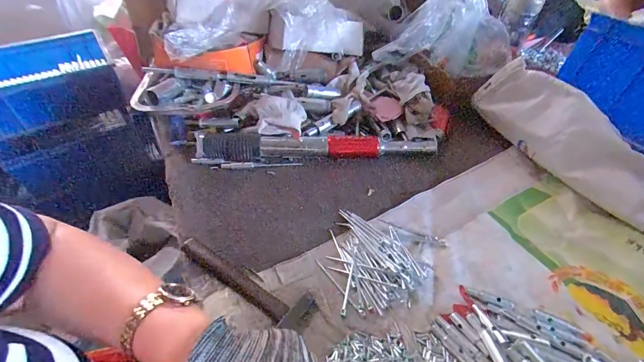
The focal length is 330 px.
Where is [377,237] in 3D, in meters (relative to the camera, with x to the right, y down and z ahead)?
(0.073, 0.074, 0.429)

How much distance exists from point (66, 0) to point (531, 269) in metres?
1.43

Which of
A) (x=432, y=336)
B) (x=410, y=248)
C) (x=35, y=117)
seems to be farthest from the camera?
(x=35, y=117)

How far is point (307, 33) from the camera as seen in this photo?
1.801 feet

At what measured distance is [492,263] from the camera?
0.42 m

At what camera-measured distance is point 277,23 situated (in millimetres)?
572

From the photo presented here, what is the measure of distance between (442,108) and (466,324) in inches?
14.95

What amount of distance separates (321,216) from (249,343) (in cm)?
24.6

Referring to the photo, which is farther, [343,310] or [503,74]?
[503,74]

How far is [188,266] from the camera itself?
15.32 inches

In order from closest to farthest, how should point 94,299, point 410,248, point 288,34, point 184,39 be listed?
point 94,299
point 410,248
point 184,39
point 288,34

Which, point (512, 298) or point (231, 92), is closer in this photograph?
point (512, 298)

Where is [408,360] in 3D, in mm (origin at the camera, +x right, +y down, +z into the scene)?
(87, 181, 329)

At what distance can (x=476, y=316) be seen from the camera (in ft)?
1.21

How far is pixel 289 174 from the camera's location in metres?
0.52

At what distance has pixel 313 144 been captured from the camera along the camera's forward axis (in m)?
0.53

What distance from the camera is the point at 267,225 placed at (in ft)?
1.48

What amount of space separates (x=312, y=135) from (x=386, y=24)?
0.29 meters

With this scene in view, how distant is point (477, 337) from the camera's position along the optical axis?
348mm

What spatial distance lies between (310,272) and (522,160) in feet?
1.33

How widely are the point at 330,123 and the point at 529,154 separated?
1.056 feet

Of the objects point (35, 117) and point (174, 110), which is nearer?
point (174, 110)

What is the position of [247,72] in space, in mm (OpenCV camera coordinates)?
(-132, -192, 578)
